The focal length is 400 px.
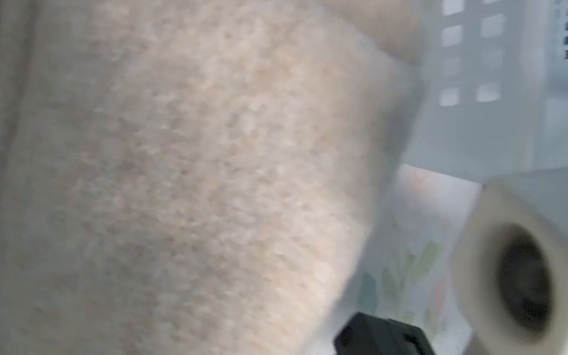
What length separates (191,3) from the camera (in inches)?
2.82

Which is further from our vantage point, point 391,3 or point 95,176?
point 391,3

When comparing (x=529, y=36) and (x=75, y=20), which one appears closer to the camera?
(x=75, y=20)

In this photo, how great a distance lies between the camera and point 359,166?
0.085 m

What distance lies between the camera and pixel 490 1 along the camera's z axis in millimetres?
168

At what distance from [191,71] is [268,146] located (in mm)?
18

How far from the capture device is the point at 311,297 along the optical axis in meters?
0.078

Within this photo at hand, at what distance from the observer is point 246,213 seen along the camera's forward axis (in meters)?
0.072

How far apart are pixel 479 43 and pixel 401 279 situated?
0.760ft

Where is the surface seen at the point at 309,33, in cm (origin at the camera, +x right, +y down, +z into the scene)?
(0.3, -2.3, 7.9)

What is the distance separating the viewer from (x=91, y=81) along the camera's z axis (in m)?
0.069

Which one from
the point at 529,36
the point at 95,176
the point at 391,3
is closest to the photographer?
the point at 95,176

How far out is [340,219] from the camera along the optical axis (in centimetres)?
8.2

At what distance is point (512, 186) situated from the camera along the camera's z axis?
0.087 metres

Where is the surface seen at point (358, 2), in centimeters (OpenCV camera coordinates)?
(1.3, -3.1, 9.2)

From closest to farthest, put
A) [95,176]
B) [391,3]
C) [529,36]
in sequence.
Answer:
1. [95,176]
2. [391,3]
3. [529,36]

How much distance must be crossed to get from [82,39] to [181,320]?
0.169 ft

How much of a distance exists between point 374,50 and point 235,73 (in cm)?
2.9

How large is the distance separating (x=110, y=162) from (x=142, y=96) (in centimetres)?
1.2

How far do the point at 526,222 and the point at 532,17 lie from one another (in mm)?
101

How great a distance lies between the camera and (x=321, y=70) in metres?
0.080

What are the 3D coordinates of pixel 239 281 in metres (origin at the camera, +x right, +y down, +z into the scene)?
(-0.008, 0.018, 0.070)
